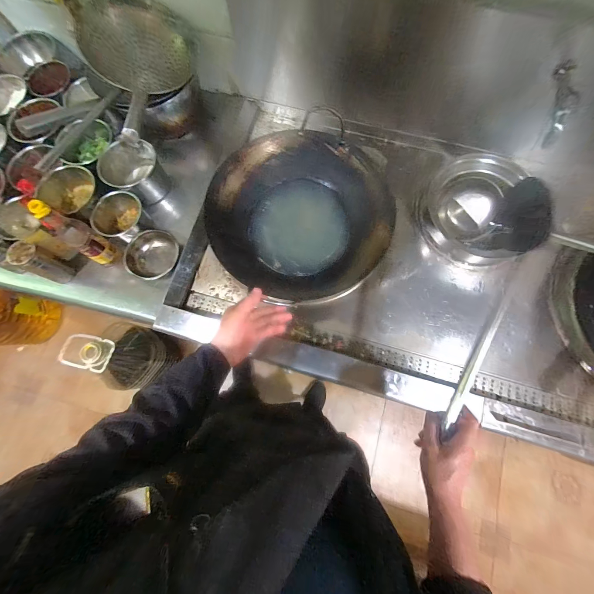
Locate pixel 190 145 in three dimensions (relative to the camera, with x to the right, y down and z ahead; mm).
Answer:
(-332, -474, 859)

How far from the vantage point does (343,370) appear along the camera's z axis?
66.4 cm

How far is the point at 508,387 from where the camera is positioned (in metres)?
0.698

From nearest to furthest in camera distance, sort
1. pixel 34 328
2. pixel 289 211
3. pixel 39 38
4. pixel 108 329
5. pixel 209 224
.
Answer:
pixel 209 224 < pixel 289 211 < pixel 39 38 < pixel 108 329 < pixel 34 328

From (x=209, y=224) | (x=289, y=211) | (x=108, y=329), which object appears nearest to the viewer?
(x=209, y=224)

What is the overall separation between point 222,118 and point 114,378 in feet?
3.187

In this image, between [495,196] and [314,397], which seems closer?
[495,196]

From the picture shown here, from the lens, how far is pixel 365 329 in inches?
28.41

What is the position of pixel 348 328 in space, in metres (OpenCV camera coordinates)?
(0.133, 0.082, 0.716)

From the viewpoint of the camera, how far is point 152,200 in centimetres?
76.9

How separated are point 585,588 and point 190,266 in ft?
7.780

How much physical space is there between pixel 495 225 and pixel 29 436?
205.6cm

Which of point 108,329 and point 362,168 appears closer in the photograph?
point 362,168

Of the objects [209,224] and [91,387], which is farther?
[91,387]

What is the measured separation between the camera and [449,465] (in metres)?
0.414

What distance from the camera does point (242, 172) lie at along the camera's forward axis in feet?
2.206

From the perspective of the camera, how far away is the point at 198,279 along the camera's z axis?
747 millimetres

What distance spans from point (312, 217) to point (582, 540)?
210.4 centimetres

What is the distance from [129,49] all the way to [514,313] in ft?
3.997

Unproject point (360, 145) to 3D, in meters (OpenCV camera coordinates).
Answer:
(0.196, -0.466, 0.846)

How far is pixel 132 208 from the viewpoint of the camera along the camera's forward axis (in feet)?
2.655

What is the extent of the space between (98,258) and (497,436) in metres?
1.814

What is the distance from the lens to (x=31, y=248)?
627 millimetres
